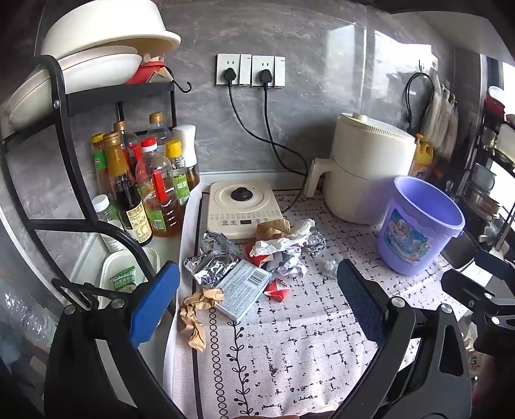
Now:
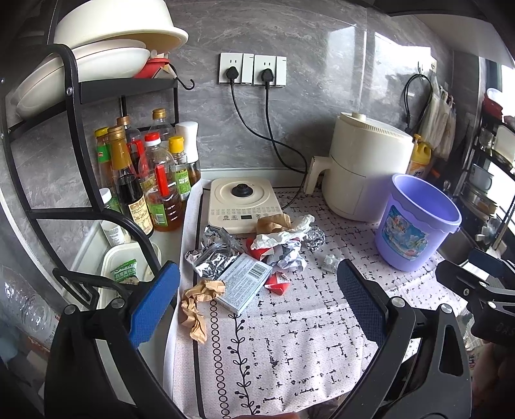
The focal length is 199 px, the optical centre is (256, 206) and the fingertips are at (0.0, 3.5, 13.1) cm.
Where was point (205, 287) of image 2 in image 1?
[203, 295]
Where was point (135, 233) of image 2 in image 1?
[130, 246]
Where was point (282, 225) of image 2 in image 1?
[282, 231]
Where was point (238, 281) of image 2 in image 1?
[238, 289]
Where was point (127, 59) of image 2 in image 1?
[118, 66]
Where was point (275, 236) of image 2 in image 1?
[274, 243]
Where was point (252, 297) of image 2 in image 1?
[251, 305]
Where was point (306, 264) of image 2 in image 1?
[306, 270]
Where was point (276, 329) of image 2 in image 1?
[276, 337]
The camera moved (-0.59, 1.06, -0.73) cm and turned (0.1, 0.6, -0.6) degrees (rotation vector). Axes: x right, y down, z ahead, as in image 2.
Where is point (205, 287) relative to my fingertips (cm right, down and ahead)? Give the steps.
Match in image 1: (203, 295)
Lens distortion: too large to triangulate
Estimated depth ≈ 27.8 cm
Right of the camera ≈ -7.9 cm
Down from the camera ≈ 12.3 cm
Offset = (right, down, depth) − fingertips = (-7.9, 12.3, 27.8) − (0.0, 3.5, 13.1) = (-7.9, 8.8, 14.7) cm
Would closing now pinch that exact spot? no
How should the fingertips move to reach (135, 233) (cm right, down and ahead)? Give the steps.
Match in image 1: (130, 246)
Lens distortion: too large to triangulate
Estimated depth ≈ 16.6 cm
Right of the camera ≈ -11.9 cm
Down from the camera ≈ 2.6 cm
Offset = (right, down, depth) − fingertips = (-11.9, 2.6, 16.6) − (0.0, 3.5, 13.1) = (-11.9, -0.9, 3.5) cm
Would closing now pinch that exact spot? no
